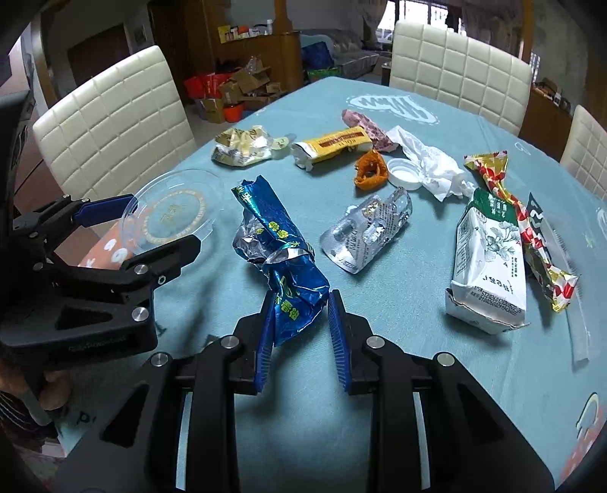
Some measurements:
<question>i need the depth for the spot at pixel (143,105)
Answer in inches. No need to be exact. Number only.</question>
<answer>16</answer>
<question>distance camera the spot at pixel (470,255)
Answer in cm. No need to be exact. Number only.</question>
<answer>12</answer>
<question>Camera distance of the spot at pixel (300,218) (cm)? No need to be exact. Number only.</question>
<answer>19</answer>
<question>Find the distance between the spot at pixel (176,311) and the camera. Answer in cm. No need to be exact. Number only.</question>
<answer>14</answer>
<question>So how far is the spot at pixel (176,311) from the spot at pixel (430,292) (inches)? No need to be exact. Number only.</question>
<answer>7</answer>
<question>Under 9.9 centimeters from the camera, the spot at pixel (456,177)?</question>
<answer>no</answer>
